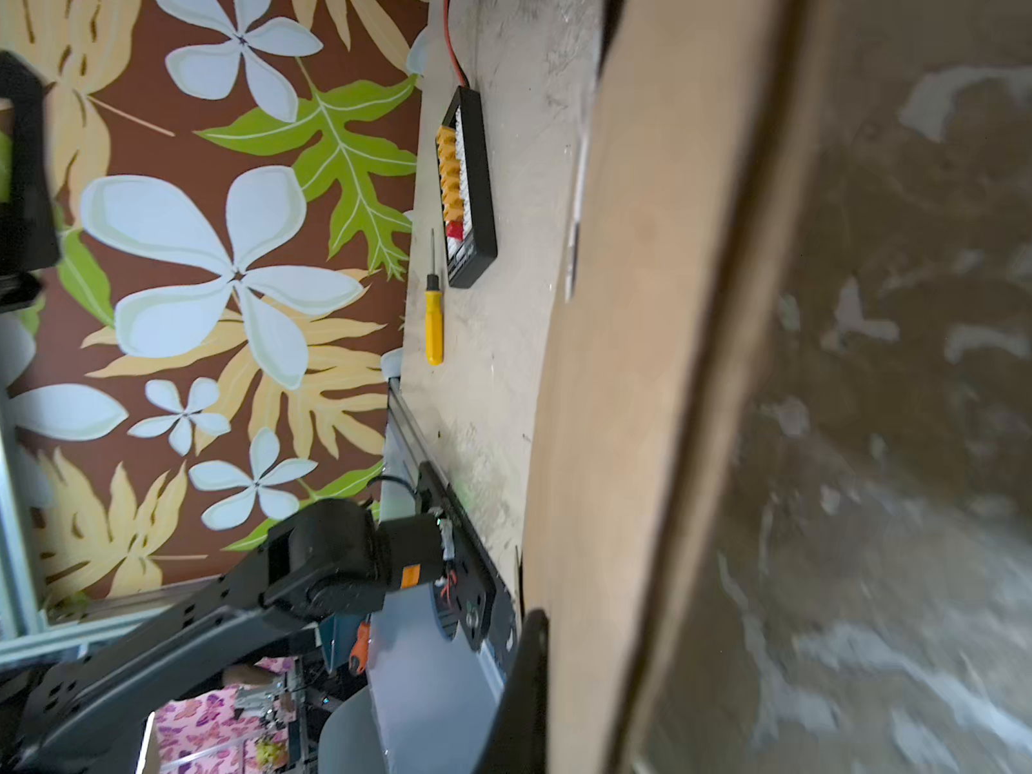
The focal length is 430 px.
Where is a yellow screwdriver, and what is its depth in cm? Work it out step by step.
Pixel: (433, 278)
Edge pixels: (433, 229), (434, 365)
Apparent size = sqrt((434 - 433)^2 + (365 - 229)^2) = 136 px
Real size: about 14.0 cm
Distance = focal length * real size / apparent size = 430 * 14.0 / 136 = 44.3 cm
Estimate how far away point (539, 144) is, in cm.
28.7
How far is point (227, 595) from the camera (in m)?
0.35
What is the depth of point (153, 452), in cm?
54.1
